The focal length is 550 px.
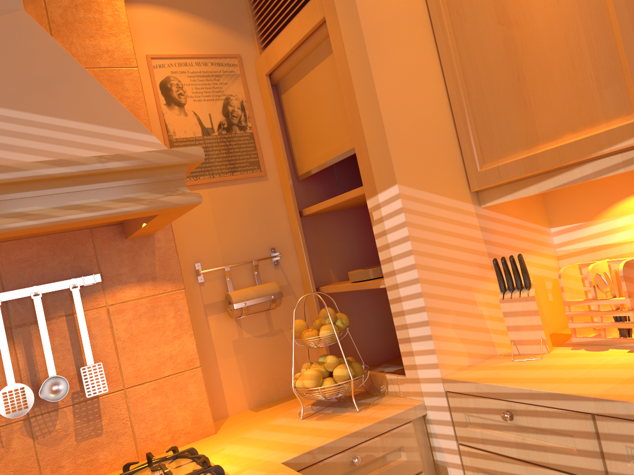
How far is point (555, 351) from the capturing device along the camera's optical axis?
1548mm

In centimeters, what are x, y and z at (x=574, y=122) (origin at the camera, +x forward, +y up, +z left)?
(136, 29, -64)

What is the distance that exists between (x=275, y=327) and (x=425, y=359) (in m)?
0.68

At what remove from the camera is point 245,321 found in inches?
79.6

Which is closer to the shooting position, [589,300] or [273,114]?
[589,300]

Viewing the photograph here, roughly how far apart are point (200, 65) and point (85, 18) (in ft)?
1.45

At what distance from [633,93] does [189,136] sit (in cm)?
141

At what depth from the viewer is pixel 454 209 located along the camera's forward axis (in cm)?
165

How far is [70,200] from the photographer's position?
1173mm

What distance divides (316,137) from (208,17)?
0.65 metres

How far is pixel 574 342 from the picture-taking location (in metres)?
1.58

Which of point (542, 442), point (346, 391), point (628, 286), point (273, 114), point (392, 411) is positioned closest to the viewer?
point (542, 442)

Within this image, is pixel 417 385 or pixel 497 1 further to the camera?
pixel 417 385

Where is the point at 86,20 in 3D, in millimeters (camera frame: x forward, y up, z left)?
(1745, 690, 731)

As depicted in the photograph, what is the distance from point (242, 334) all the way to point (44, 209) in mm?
1002

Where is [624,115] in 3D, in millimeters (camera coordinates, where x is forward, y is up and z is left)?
(1258, 279, -705)

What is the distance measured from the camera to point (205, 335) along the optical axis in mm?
1942

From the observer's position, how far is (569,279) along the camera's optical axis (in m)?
1.60

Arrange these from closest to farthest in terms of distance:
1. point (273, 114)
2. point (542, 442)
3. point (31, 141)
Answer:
point (31, 141) < point (542, 442) < point (273, 114)

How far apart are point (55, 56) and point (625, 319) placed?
1.62m

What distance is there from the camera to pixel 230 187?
206cm

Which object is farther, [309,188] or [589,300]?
[309,188]

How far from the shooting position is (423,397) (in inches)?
64.0
